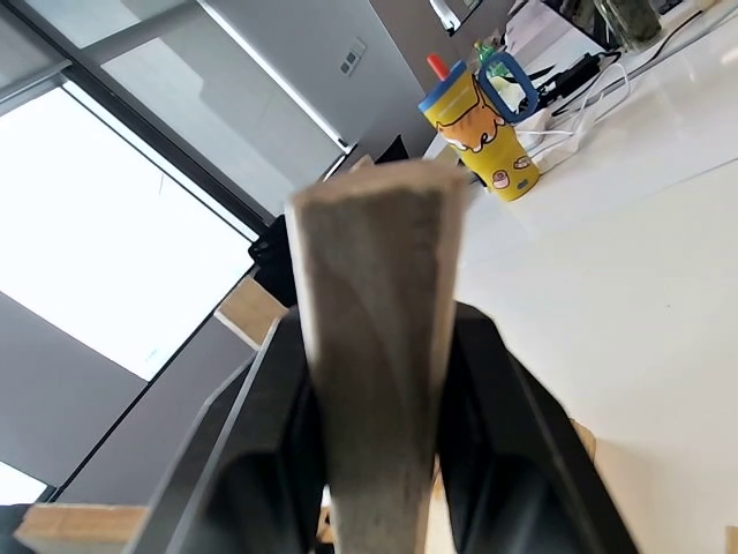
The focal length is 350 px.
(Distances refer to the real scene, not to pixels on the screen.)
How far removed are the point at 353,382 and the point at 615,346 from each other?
27.2 cm

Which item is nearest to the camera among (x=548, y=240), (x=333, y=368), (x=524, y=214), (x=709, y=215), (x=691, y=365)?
(x=333, y=368)

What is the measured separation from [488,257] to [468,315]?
0.444 metres

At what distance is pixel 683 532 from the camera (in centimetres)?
16.8

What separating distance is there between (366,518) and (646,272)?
31.1 cm

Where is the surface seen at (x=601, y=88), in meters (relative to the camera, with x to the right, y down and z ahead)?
(0.376, -0.343, 0.584)

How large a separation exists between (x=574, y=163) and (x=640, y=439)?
16.00 inches

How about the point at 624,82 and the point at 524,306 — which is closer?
the point at 524,306

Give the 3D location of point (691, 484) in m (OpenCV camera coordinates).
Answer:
(0.163, 0.099, 0.179)

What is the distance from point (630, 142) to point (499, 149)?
0.517 ft

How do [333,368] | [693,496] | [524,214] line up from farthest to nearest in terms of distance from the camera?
[524,214] → [693,496] → [333,368]

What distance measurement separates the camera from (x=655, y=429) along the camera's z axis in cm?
20.8

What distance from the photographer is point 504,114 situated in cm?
50.7

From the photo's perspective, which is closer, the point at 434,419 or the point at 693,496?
the point at 434,419

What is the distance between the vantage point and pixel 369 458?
7.0 centimetres

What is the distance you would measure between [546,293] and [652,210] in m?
0.117

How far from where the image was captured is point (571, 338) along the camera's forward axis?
0.297 meters

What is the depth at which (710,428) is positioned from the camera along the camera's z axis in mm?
188

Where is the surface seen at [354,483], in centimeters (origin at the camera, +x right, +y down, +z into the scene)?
(-0.4, 3.9, 7.3)

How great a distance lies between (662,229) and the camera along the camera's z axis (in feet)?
0.989

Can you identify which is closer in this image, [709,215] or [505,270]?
[709,215]

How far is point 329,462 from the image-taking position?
0.231 feet

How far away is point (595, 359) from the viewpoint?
0.878 feet
